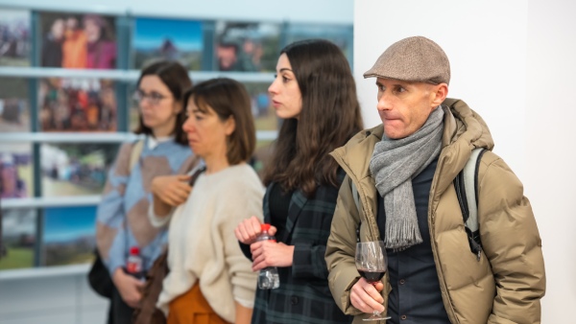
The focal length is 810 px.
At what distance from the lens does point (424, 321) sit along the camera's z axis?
218 cm

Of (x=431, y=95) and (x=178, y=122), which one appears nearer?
(x=431, y=95)

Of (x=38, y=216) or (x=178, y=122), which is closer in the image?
(x=178, y=122)

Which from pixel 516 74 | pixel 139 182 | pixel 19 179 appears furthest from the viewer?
pixel 19 179

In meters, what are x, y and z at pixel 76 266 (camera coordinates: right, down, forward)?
(-1.47, 0.73, 5.61)

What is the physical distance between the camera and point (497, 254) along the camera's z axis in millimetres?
2082

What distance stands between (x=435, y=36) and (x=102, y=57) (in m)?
3.31

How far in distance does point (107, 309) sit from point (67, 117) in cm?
153

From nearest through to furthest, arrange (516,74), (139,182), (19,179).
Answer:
(516,74)
(139,182)
(19,179)

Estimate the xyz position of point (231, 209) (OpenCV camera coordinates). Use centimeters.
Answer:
(-23, 20, 336)

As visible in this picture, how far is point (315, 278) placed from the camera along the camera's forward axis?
2.77 m

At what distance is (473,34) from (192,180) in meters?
1.61

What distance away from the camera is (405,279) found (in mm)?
2209

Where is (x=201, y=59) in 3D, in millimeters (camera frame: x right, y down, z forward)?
(-610, -718, 5684)

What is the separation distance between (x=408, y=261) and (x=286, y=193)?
2.58 feet

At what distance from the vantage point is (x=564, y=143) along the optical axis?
2592 mm

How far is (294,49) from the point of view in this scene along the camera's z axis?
2898mm

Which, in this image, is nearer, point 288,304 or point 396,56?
point 396,56

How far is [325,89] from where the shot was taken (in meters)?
2.87

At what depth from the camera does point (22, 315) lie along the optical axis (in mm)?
5711

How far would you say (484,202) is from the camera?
6.82 feet

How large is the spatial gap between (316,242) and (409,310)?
0.64 metres

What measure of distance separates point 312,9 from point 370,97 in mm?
3170
